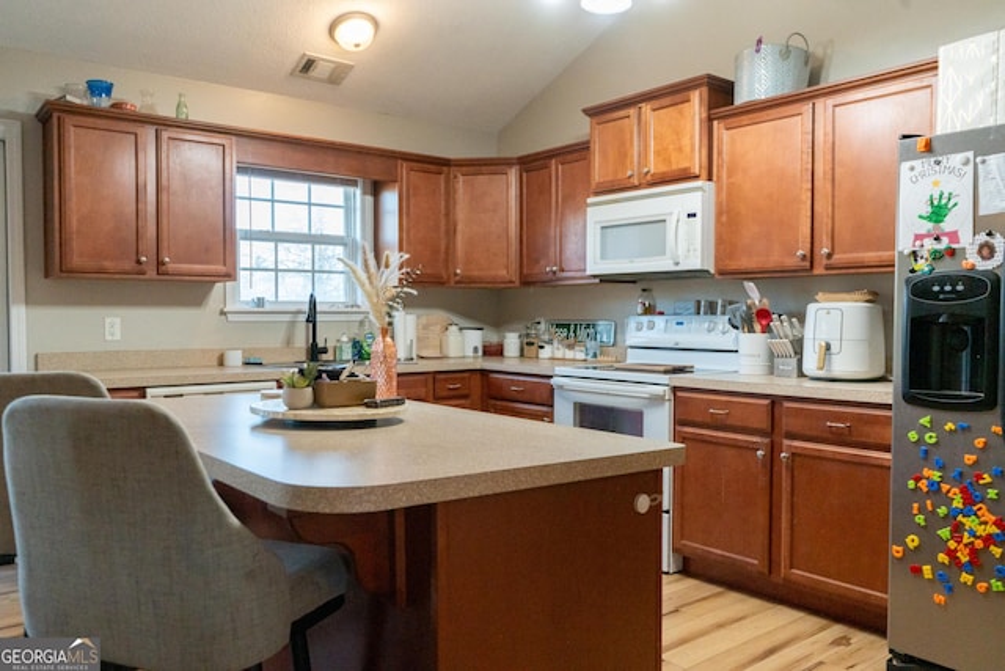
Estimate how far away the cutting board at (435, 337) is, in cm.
500.4
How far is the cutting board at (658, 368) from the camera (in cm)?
374.6
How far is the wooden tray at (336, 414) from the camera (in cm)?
189.6
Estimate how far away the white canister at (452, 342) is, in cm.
491.0
